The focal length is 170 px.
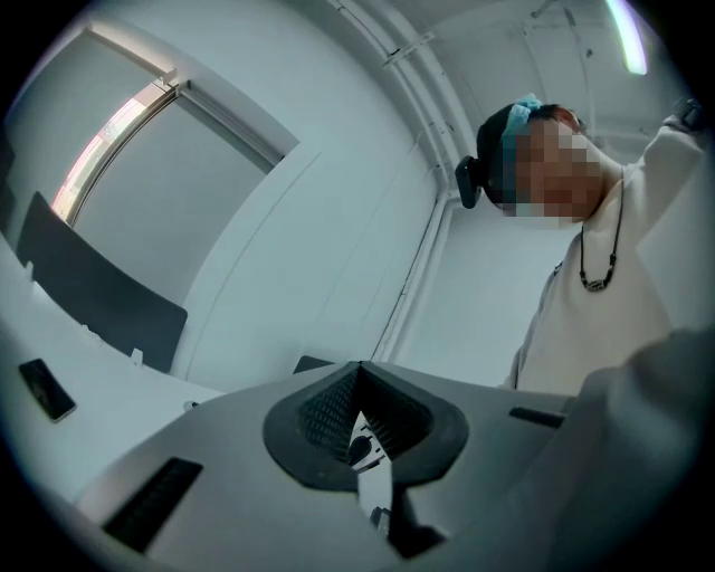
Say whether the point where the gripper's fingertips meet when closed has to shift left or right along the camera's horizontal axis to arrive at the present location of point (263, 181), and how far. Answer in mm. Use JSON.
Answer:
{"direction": "left", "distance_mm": 374}

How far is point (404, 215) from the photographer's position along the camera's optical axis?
46.95 inches

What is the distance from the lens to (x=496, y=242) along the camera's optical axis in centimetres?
127.2

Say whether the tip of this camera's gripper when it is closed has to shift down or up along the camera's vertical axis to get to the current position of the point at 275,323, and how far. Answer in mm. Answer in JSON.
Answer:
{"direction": "down", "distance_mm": 121}

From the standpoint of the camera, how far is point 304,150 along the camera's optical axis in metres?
0.619

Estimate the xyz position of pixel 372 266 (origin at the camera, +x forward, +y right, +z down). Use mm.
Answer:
(1022, 86, -101)

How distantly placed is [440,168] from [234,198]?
5.701ft

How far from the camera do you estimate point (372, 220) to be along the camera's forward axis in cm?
97.9

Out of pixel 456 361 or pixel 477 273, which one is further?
pixel 477 273

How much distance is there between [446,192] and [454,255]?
26.21 inches

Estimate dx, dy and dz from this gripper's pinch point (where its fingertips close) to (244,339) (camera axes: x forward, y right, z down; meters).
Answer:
(0.476, -0.468, 0.173)

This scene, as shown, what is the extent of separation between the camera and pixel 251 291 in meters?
0.593

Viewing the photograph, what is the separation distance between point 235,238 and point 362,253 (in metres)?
0.639

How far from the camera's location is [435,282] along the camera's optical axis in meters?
1.472

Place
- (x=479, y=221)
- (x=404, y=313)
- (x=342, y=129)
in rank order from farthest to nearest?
(x=479, y=221) → (x=404, y=313) → (x=342, y=129)

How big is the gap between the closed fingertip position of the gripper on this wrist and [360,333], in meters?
0.949

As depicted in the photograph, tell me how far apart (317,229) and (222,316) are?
54.2 cm

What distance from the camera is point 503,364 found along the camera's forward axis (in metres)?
0.858

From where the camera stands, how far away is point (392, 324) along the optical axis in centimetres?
117.2

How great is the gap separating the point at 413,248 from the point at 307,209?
0.920 metres

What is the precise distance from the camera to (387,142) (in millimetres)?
985

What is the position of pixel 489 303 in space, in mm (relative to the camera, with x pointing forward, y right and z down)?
(1105, 1011, 158)

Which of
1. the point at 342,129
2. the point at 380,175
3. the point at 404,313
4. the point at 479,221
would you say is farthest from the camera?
the point at 479,221

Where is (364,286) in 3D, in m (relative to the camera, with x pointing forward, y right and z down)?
(0.998, 0.037, 0.022)

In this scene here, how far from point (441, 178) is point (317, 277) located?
5.354 feet

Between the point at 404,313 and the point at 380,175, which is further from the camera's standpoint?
the point at 404,313
